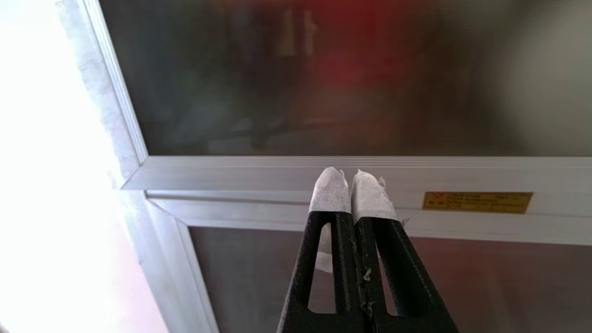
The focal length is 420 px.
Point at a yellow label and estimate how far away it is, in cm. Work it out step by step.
Position in the image: (476, 201)
Endpoints: (423, 202), (529, 203)
Span in pixels = sqrt((529 - 423)^2 + (203 - 202)^2) = 106 px
True span: about 8.7 cm
Distance = focal length * true span / span in pixels = 420 * 8.7 / 106 = 34.5 cm
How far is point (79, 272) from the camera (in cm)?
84.7
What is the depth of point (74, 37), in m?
0.305
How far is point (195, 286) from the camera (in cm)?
47.5
